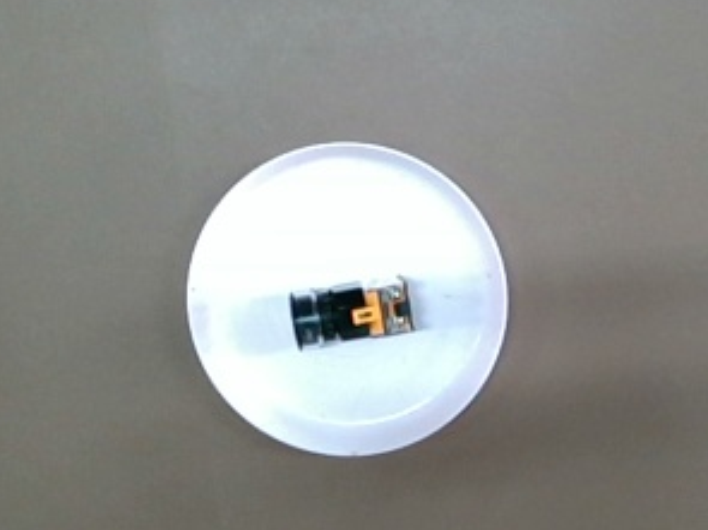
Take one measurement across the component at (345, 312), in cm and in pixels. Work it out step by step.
Actual span ~ 6.5 cm
Edges: (294, 321), (408, 303)
Apparent span = sqrt((408 - 294)**2 + (321 - 303)**2) = 115 px
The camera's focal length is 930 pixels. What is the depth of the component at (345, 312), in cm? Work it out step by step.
Distance from the camera = focal length * actual span / apparent span = 930 * 6.5 / 115 = 52.6 cm
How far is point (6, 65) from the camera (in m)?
0.533
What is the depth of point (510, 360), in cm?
56.6
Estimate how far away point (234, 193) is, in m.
0.528
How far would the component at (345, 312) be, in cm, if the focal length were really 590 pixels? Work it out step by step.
Distance from the camera = focal length * actual span / apparent span = 590 * 6.5 / 115 = 33.3 cm
